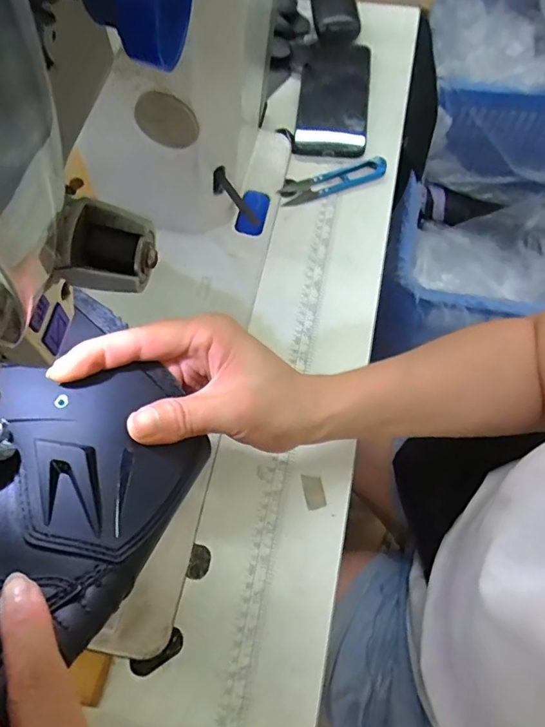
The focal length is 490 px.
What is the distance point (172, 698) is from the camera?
0.346 meters

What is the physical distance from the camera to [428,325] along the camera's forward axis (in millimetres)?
669

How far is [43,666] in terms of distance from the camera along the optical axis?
0.532 ft

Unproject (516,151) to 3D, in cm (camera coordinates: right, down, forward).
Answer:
(44.5, -38.6, 88.6)

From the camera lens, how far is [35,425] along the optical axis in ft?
0.721

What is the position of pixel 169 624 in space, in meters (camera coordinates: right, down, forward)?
(-0.078, 0.196, 0.366)

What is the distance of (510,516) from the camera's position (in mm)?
282

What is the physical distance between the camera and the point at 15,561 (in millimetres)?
198

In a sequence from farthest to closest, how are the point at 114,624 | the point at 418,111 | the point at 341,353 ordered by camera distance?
the point at 418,111 → the point at 341,353 → the point at 114,624

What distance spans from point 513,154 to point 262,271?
67.7cm

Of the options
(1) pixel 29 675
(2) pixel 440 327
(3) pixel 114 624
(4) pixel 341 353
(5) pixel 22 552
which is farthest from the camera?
(2) pixel 440 327

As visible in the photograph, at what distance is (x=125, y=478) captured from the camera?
0.747ft

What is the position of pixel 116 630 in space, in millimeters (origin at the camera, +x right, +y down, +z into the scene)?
(-114, 195, 356)

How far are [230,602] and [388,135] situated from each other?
49.4cm

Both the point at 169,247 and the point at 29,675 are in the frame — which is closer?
the point at 29,675

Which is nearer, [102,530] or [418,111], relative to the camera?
[102,530]

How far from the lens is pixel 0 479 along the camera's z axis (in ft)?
0.688

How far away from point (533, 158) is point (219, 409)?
91.6cm

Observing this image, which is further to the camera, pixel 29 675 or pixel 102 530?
pixel 102 530

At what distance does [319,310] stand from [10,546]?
326 millimetres

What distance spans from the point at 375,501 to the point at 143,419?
44.7 centimetres

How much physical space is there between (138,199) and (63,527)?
12.98 inches

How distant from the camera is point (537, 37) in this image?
3.414ft
